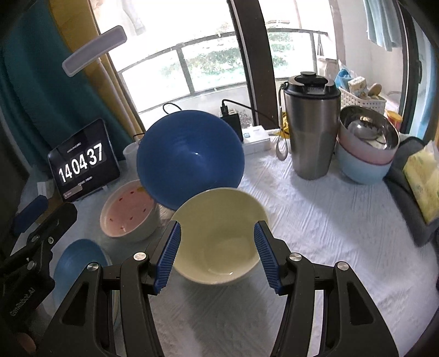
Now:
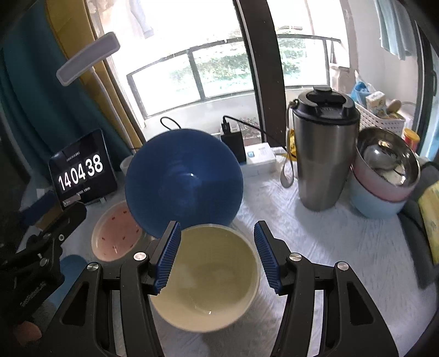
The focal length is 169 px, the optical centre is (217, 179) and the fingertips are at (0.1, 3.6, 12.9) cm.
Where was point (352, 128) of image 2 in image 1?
[335, 102]
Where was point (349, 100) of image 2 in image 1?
[331, 81]
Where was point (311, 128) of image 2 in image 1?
[300, 103]
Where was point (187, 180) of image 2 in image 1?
[192, 158]
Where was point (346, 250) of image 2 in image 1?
[341, 210]
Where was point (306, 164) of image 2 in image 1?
[298, 135]
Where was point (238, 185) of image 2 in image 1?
[240, 159]
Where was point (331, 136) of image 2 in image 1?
[317, 109]
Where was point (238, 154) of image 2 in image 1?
[237, 133]
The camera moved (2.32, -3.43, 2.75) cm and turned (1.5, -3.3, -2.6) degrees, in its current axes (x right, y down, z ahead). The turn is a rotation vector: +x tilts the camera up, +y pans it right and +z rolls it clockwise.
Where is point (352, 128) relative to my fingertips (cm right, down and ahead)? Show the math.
Same point in image 1: (335, 102)
Lens distortion: too large to triangulate
Depth ≈ 12.9 cm
Right of the camera ≈ 14.2 cm
Down from the camera ≈ -5.3 cm
Offset = (right, down, depth) - fingertips = (14.2, -5.3, 12.9) - (0.1, 3.6, 12.9) = (14.1, -8.9, 0.0) cm
Between the fingers? no
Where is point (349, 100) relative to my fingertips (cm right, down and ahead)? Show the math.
Same point in image 1: (331, 81)
Lens distortion: too large to triangulate
Depth ≈ 13.2 cm
Right of the camera ≈ 15.0 cm
Down from the camera ≈ -8.9 cm
Offset = (right, down, depth) - fingertips = (15.0, -8.9, 13.2) - (0.1, 3.6, 12.9) = (14.9, -12.5, 0.3) cm
Between the fingers? no
